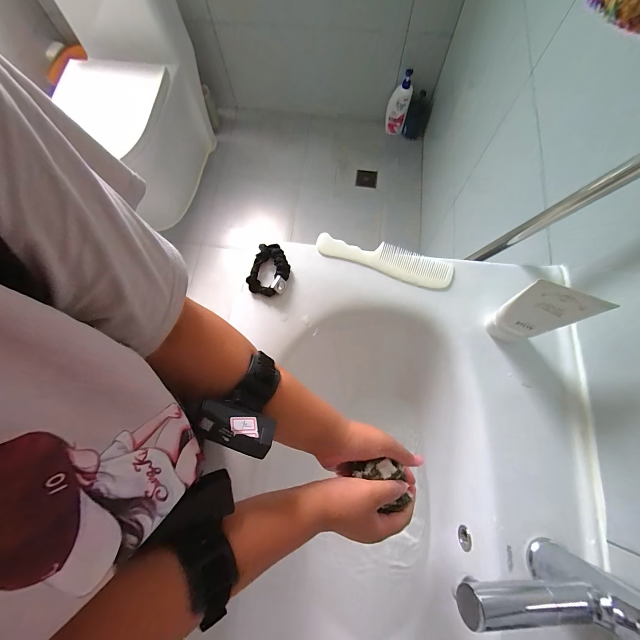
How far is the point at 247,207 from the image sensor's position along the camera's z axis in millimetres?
1985

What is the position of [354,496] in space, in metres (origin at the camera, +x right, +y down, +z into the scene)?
(0.036, 0.183, 0.321)

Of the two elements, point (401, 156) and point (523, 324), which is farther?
point (401, 156)

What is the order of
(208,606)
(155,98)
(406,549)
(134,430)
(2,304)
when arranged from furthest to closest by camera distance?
(155,98), (406,549), (208,606), (134,430), (2,304)

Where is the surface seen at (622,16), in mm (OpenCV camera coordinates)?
(129, -130, 133)

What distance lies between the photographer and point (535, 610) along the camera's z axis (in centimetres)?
25.6

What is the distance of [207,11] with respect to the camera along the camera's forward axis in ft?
4.652

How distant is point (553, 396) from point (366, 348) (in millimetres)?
271

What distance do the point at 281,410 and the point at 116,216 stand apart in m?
0.231

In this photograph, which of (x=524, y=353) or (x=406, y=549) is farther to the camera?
(x=406, y=549)

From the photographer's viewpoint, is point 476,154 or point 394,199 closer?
point 476,154

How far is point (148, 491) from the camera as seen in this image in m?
0.202

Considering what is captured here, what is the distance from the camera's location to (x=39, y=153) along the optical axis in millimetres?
146

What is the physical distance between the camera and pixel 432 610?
17.47 inches

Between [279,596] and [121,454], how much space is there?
21.47 inches

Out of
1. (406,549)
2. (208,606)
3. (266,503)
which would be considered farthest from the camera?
(406,549)

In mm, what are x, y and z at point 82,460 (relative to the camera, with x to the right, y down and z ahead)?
(-130, 77, 169)

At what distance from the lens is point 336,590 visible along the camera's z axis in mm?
519

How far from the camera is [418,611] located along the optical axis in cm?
45.2

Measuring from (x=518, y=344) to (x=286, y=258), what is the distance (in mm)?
360

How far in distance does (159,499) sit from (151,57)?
1688 mm

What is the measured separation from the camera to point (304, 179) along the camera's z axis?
5.917 ft

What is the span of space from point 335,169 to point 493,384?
1.535m
